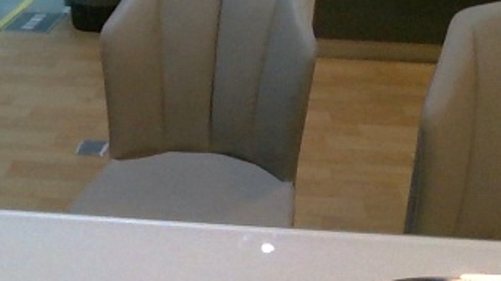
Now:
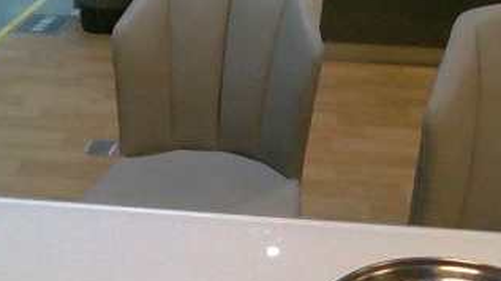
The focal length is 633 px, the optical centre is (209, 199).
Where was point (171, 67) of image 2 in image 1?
[162, 67]
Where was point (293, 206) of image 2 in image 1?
[286, 208]
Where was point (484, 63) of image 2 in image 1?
[481, 63]
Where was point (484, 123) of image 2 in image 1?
[481, 125]
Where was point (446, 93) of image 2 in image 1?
[443, 95]
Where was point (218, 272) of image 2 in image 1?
out of view
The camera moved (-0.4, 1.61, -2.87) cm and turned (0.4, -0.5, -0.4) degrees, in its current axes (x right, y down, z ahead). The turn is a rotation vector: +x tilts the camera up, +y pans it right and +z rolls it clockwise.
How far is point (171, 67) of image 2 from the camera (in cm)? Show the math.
Match in image 1: (162, 67)
Lens distortion: small
Without the rotation = (162, 67) rotated by (-0.4, 0.5, 0.4) degrees = (169, 71)
Parallax in y = 71 − 67 = 4 px, too small to triangulate
Depth by eye ≈ 153.7 cm
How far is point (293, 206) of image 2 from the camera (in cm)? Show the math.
Match in image 1: (286, 208)
Lens distortion: small
Without the rotation = (286, 208) rotated by (-0.4, 0.5, 0.4) degrees = (292, 213)
Parallax in y = 213 − 206 = 7 px, too small to triangulate
Depth by eye ≈ 139.0 cm
